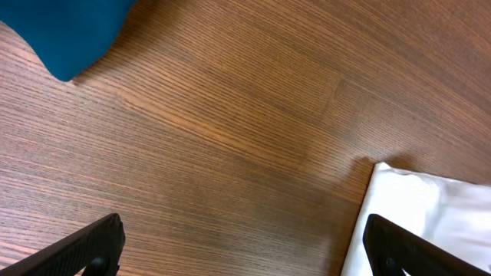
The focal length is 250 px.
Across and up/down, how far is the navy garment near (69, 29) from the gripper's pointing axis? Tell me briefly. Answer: Go 9.6 cm left and 6.6 cm up.
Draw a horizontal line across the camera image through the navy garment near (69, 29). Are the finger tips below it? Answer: Yes.
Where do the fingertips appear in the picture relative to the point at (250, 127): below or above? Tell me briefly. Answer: The fingertips appear below the point at (250, 127) in the picture.
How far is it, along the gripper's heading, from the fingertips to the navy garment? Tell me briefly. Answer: Close to 7.7 cm.
